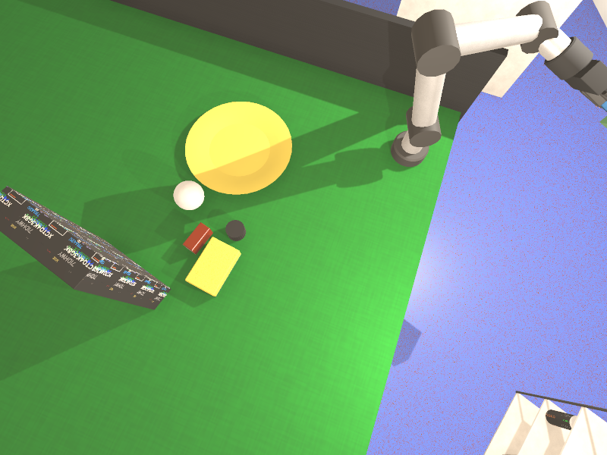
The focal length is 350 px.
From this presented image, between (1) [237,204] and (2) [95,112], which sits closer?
(1) [237,204]

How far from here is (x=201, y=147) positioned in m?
0.867

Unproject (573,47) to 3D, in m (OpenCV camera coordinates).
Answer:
(0.545, -0.364, 0.711)

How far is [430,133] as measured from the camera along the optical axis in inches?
29.39

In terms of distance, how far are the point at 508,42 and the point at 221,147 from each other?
2.104 ft

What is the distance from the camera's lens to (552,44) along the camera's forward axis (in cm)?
72.1

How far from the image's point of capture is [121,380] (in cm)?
70.5

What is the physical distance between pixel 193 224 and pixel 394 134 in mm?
547

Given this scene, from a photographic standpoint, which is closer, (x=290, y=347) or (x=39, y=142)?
(x=290, y=347)

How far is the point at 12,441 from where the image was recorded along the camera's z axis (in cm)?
66.7

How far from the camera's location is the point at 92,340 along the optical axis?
2.387 feet

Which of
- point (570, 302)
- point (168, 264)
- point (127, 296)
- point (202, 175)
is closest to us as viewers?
point (127, 296)

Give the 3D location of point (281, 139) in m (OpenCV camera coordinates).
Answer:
(-0.056, -0.218, 0.875)

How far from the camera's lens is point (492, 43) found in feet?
2.041

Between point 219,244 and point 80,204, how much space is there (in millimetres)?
354

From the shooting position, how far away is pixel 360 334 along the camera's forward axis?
0.743m

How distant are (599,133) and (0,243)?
273.0 centimetres
